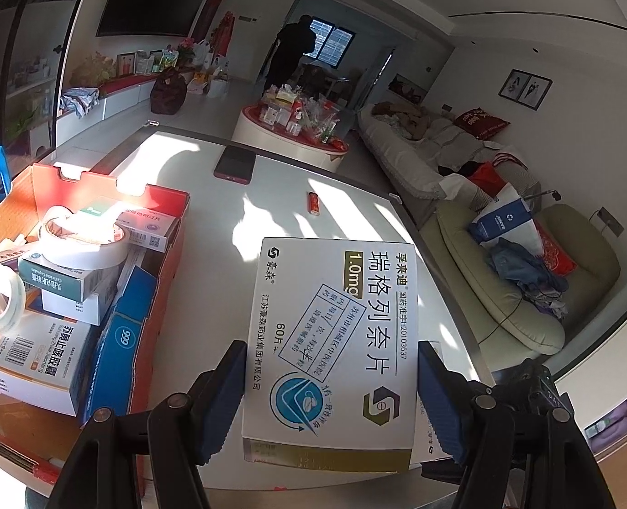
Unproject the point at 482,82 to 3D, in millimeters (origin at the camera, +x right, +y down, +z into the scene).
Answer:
(2067, -2229, 2569)

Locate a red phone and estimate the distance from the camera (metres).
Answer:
(234,164), 0.539 metres

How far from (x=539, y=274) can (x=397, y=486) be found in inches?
42.32

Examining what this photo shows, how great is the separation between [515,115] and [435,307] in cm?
285.2

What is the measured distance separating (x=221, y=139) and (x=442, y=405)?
710 millimetres

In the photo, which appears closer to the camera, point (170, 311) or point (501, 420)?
point (501, 420)

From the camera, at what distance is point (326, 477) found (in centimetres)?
19.6

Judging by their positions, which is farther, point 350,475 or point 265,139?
point 265,139

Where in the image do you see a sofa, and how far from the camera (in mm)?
(508, 285), 931 mm

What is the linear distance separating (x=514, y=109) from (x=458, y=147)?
82.1 centimetres

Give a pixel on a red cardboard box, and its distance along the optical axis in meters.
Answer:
(160, 285), 0.204 meters

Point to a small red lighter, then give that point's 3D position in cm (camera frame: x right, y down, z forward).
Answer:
(312, 202), at (-0.3, -10.3, 54.9)

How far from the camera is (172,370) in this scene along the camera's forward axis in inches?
8.73

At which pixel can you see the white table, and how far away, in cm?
(215, 285), 31.8 cm

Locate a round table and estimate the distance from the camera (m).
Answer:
(286, 139), 1.464 m

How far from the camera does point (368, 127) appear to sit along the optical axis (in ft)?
10.323

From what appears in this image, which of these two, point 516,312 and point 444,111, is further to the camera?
point 444,111

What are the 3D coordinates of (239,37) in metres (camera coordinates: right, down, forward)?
(-1.345, -3.781, 3.657)

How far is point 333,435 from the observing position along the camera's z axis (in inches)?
3.45

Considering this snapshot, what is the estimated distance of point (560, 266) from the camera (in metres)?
1.080

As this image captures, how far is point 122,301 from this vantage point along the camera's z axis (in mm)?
167

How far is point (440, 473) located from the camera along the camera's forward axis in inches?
6.63

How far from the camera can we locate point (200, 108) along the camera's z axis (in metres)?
2.448
